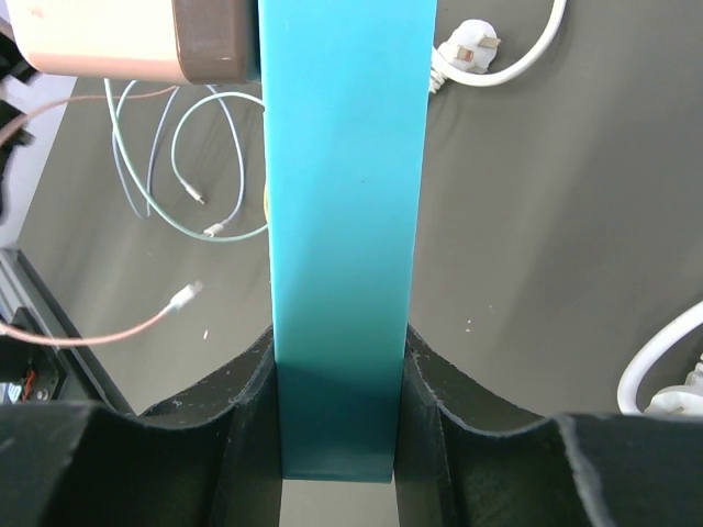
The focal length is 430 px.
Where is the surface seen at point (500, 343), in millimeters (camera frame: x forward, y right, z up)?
(242, 84, -43)

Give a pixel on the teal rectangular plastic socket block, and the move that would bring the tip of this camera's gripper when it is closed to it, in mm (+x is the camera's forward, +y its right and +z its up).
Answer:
[343,221], offset (-61, 2, 29)

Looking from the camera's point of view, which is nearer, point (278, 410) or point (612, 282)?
point (278, 410)

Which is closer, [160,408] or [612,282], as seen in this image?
[160,408]

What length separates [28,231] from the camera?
698mm

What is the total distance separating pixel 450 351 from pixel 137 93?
52.5 centimetres

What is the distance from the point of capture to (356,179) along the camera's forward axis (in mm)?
85

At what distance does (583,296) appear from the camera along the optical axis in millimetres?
222

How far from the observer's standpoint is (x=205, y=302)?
1.307ft

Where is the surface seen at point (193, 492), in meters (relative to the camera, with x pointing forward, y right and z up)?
(0.055, -0.021, -0.029)

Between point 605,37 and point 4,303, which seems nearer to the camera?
point 605,37

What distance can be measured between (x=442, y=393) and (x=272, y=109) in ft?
0.205

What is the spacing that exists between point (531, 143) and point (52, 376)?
23.19 inches

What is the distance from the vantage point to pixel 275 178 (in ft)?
0.278

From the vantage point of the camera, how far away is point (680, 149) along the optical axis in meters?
0.208

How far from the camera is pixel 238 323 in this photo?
1.205 feet

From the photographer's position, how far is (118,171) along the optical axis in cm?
54.7

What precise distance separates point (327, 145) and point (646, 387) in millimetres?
201
